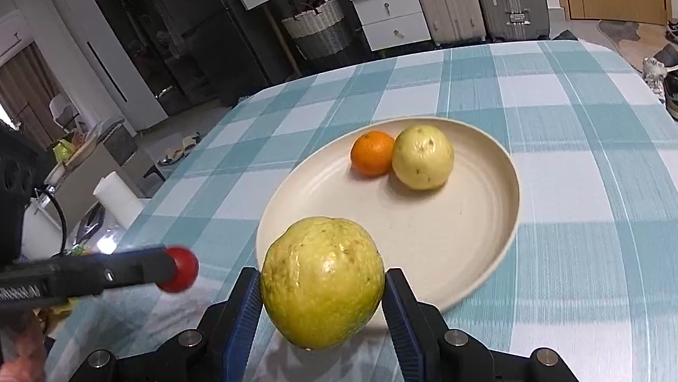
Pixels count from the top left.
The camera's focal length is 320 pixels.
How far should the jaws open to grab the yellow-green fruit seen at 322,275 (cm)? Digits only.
4.6

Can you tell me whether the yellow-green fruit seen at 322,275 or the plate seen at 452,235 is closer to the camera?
yellow-green fruit

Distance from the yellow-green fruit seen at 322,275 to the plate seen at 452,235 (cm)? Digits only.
13.0

